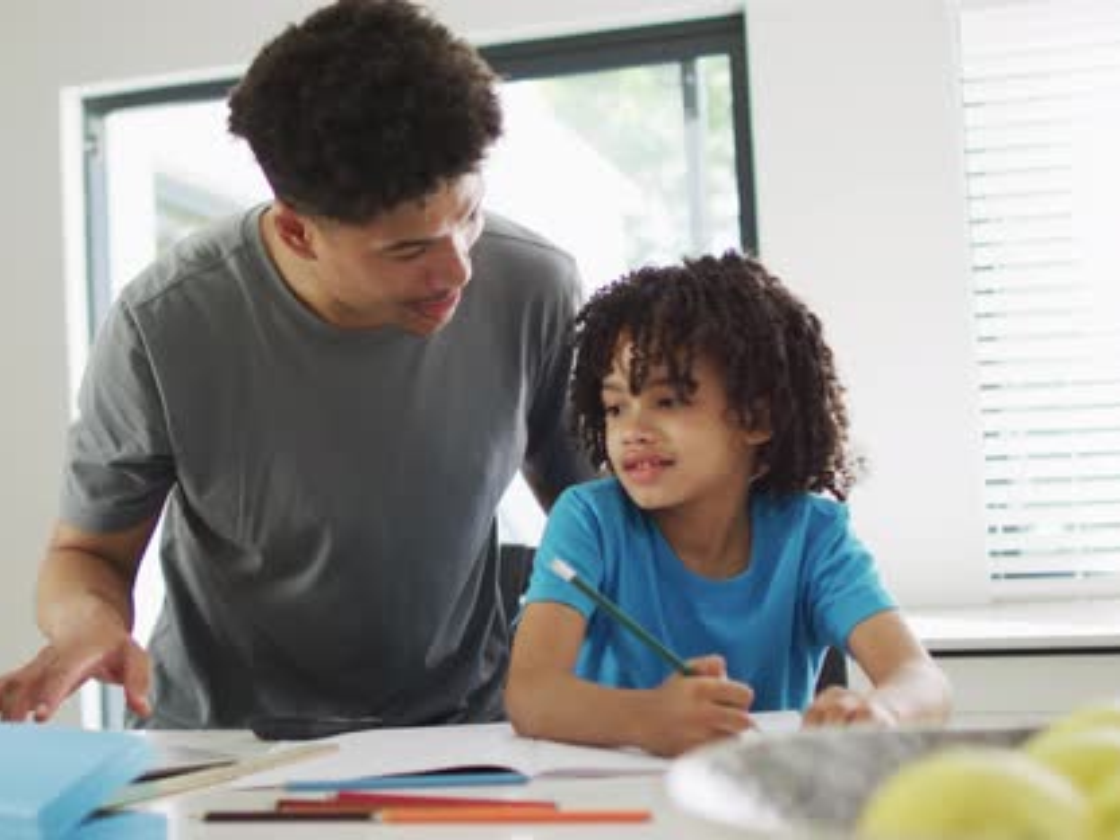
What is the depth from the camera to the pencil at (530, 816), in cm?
88.3
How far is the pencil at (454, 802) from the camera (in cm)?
94.3
